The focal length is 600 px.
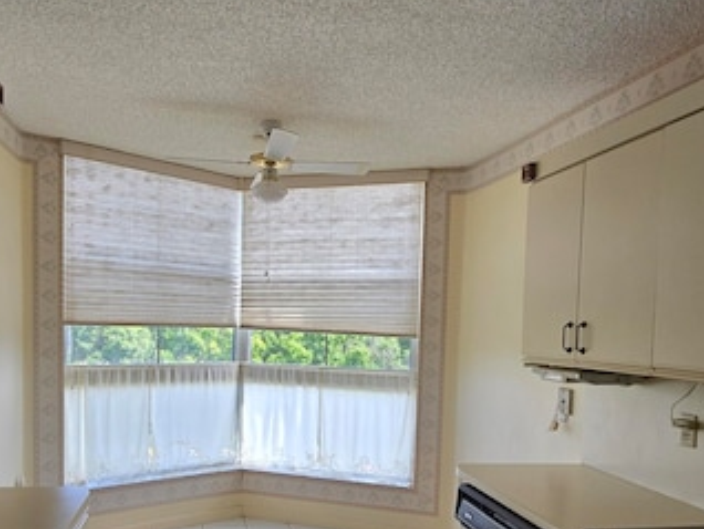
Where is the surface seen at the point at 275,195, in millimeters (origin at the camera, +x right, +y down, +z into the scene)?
(-412, -330, 3227)

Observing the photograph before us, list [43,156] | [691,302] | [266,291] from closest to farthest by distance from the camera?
[691,302] < [43,156] < [266,291]

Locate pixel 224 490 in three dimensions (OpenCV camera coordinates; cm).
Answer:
(-97, 172, 430)

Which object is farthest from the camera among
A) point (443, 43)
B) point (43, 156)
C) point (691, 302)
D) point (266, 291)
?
point (266, 291)

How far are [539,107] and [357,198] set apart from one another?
5.05ft

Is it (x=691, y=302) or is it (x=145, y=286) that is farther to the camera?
(x=145, y=286)

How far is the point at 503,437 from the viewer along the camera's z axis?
3574 mm

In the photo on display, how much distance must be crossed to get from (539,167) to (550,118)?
0.68 meters

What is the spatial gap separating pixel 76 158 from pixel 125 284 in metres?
0.82

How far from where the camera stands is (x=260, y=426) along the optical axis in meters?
4.44

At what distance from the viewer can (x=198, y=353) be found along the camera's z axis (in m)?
4.30

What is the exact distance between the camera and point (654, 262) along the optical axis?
81.0 inches

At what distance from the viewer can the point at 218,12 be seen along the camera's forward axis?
2237mm

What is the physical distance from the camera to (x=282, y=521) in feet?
14.1

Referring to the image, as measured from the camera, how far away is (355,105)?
10.2 feet

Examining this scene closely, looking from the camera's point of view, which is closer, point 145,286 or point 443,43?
point 443,43

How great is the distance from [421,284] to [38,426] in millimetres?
2633

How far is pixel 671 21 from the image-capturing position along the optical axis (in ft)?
7.73

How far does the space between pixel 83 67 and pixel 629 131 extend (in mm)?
2162

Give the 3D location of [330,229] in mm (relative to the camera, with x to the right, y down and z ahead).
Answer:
(-170, -215, 4401)

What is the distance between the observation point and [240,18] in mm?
2286

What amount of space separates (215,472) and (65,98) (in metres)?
2.69

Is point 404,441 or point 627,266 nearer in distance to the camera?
point 627,266
